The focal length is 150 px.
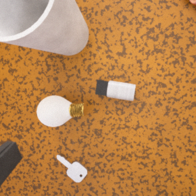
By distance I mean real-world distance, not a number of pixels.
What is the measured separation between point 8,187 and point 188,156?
26.1cm

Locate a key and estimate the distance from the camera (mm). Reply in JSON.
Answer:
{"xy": [74, 168], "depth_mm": 221}

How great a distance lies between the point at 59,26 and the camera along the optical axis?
5.14 inches

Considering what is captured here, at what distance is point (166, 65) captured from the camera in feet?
0.603

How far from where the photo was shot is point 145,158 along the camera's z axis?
198 millimetres

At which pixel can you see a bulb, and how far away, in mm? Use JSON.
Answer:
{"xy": [59, 110], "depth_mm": 188}

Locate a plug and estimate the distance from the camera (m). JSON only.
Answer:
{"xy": [115, 90], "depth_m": 0.187}

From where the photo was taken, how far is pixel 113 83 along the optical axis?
18.9 centimetres

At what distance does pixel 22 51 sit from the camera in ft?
0.765

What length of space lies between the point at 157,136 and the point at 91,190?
0.121 meters

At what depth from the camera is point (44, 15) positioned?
0.363 feet

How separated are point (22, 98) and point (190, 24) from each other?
244 millimetres

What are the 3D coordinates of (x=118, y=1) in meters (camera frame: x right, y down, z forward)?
(0.027, -0.123, 0.195)

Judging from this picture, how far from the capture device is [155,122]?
0.192m

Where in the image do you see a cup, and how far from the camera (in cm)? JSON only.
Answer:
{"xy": [20, 16], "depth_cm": 17.7}

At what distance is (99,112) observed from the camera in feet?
0.690

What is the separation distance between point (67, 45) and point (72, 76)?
53 mm

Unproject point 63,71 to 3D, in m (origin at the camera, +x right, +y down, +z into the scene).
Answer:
(-0.044, -0.036, 0.220)
